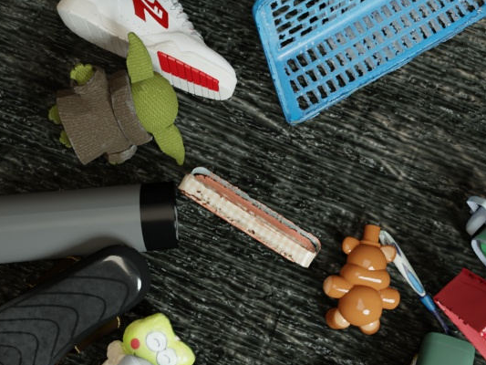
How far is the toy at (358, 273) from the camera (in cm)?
101.6
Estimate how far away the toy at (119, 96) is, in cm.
100.9
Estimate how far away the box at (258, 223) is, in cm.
101.3
